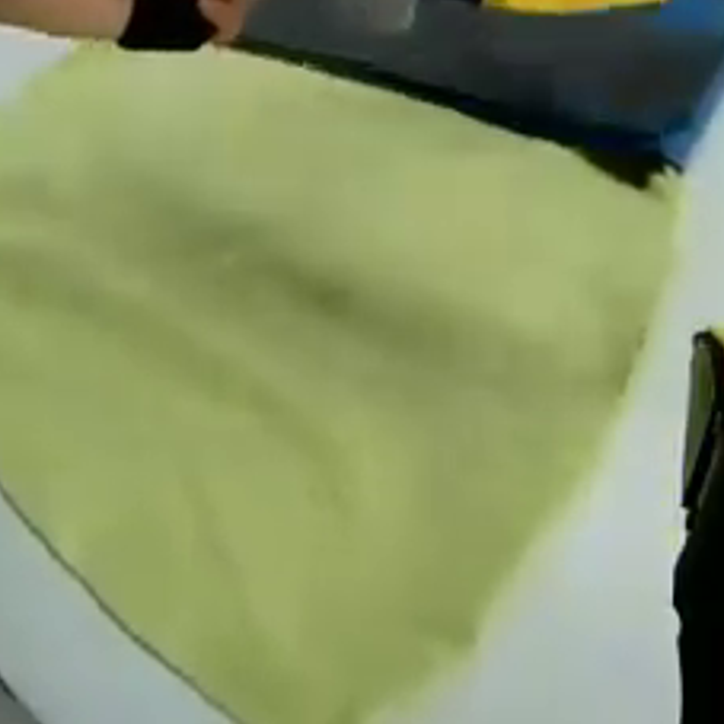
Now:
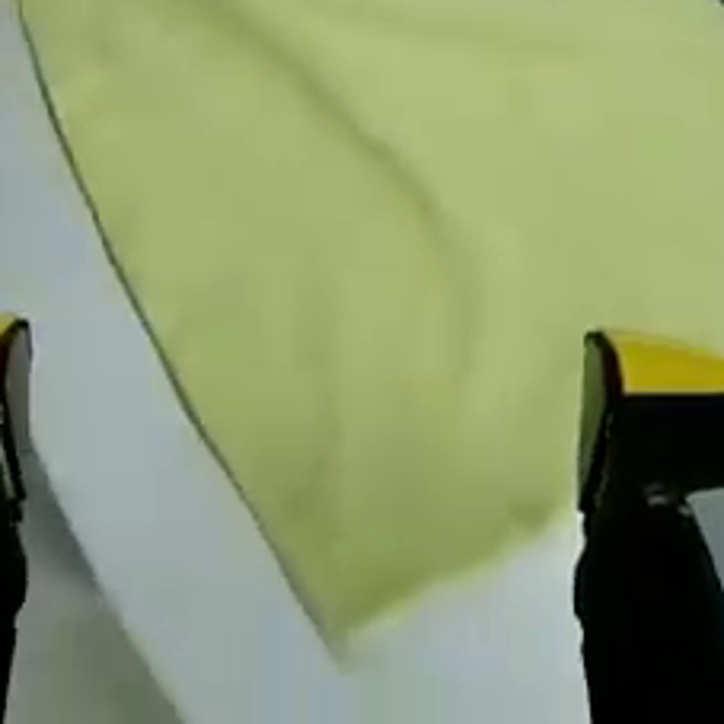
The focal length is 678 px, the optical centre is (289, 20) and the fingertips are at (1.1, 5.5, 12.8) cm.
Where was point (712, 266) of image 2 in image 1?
[548, 367]
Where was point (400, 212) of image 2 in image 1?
[259, 410]
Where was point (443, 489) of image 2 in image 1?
[361, 628]
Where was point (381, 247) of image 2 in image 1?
[246, 447]
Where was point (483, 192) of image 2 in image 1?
[322, 376]
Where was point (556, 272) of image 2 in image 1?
[407, 422]
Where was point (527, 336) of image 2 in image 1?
[393, 486]
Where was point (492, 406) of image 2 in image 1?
[381, 550]
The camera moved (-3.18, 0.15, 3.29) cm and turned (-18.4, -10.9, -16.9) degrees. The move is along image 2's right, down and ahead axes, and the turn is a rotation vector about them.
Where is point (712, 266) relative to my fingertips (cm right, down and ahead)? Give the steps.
Same point in image 1: (548, 367)
Lens distortion: too large to triangulate
Estimated depth ≈ 16.3 cm
Right of the camera ≈ 12.5 cm
Down from the camera ≈ 7.3 cm
From the fingertips = (right, down, depth) - fingertips = (12.5, 7.3, 16.3) - (1.1, 5.5, 12.8) = (11.4, 1.8, 3.5) cm
Between the fingers? no
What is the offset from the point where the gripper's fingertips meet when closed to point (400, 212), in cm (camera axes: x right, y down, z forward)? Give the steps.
Same point in image 1: (259, 410)
Lens distortion: too large to triangulate
Estimated depth ≈ 19.0 cm
Right of the camera ≈ 3.2 cm
Down from the camera ≈ 5.6 cm
From the fingertips = (right, down, depth) - fingertips = (3.2, 5.6, 19.0) - (1.1, 5.5, 12.8) = (2.1, 0.1, 6.2) cm
Between the fingers? no
